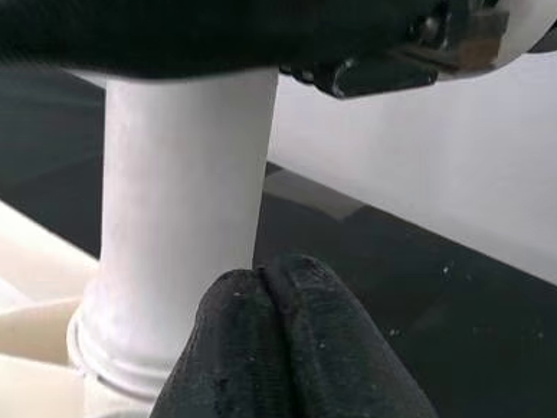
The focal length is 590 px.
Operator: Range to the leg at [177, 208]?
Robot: 0.141 meters from the camera.
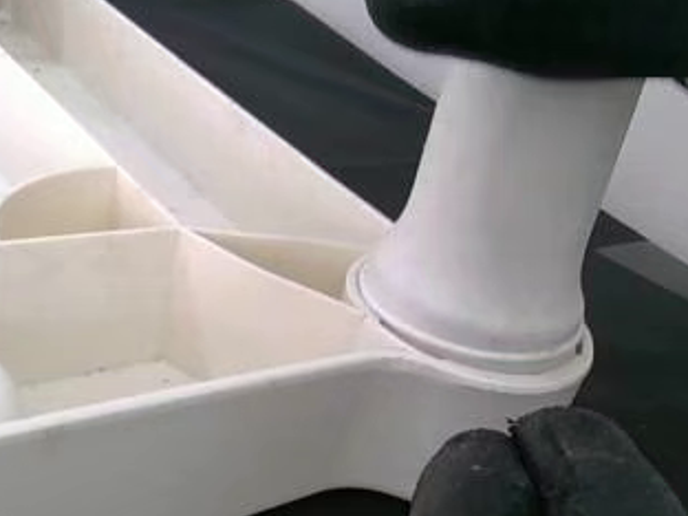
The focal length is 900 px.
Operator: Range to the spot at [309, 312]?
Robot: 0.226 meters from the camera.
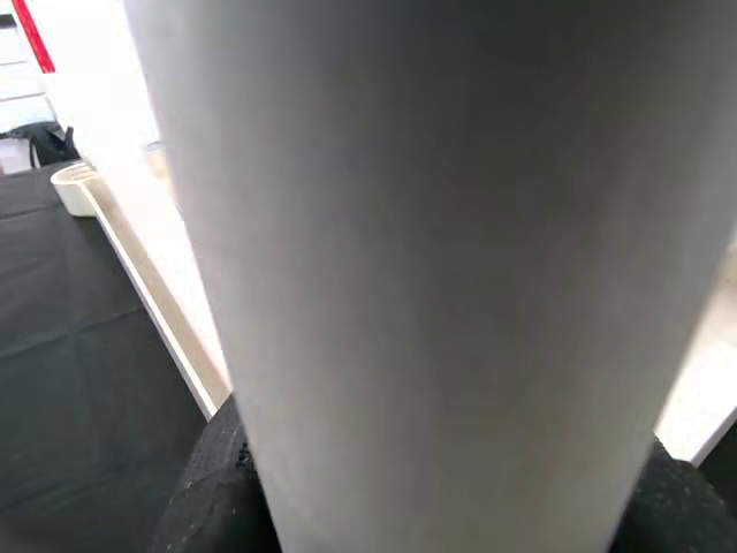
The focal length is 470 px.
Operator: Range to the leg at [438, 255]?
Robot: 0.043 meters from the camera.
